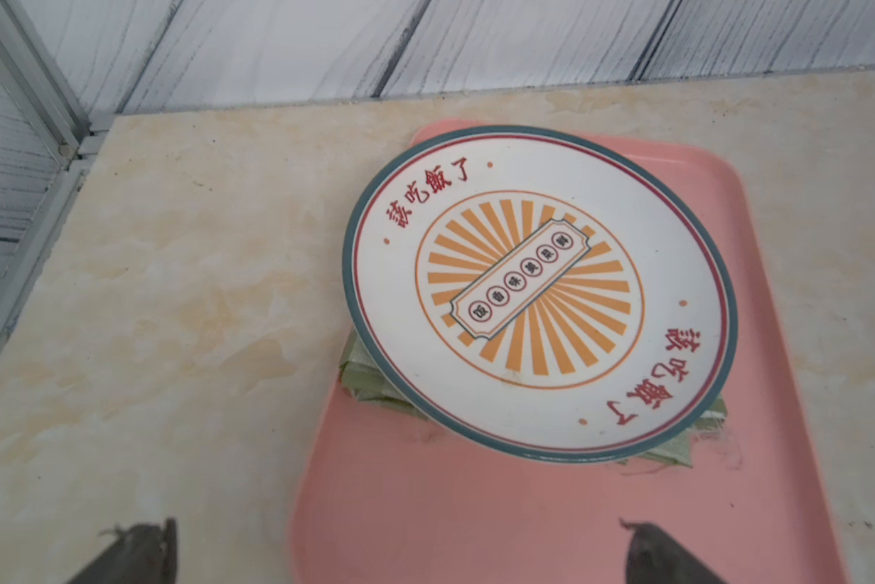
<question>Is the gripper going to be short of the pink tray at <458, 549> even after moving 0.03 metres in the direction it points? Answer yes or no.</question>
<answer>yes</answer>
<question>What forward advance puts the fingertips level with the green cloth at <364, 380>?</question>
<answer>0.118 metres</answer>
<question>to point at the pink tray at <458, 549> how must the gripper move in left right and up down</question>
<answer>0.034 metres to the right / 0.103 metres down</answer>
